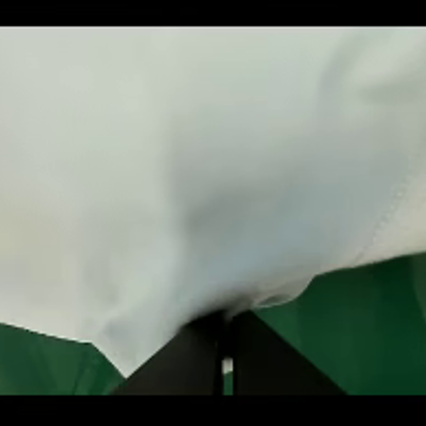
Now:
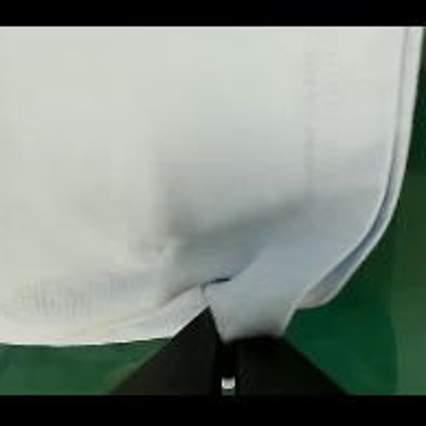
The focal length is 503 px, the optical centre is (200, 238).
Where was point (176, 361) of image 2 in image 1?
on the gripper
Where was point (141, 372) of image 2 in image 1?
on the gripper
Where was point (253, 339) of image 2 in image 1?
on the gripper
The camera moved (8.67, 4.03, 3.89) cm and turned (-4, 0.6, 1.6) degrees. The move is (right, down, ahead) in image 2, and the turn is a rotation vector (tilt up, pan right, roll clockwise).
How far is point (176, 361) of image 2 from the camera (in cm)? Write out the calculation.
Same point in image 1: it moves with the camera, so can't triangulate
Depth ≈ 11.9 cm
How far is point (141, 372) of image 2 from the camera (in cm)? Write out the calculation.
Same point in image 1: it moves with the camera, so can't triangulate
Depth ≈ 11.4 cm
